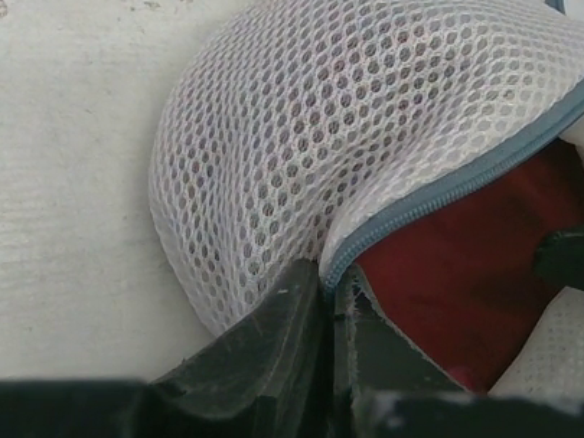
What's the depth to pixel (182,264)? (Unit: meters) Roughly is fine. The distance from the camera to pixel (182,264) comes out to 0.18 m.
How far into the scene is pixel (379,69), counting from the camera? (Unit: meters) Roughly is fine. The estimated depth of pixel (379,69) from the camera is 0.14 m.
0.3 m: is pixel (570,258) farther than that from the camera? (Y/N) N
